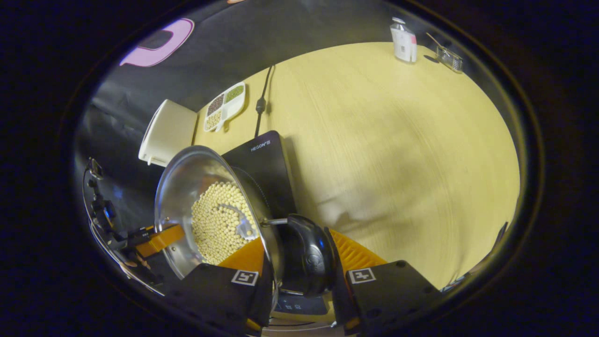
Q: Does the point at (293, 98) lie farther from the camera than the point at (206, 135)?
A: No
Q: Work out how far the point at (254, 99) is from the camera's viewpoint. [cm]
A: About 31.8 centimetres
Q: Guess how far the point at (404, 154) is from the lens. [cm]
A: About 17.6 centimetres
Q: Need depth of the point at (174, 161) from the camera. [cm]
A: About 18.8 centimetres
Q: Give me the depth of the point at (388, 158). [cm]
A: About 18.4 centimetres
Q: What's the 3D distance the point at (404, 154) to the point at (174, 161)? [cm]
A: About 36.2 centimetres
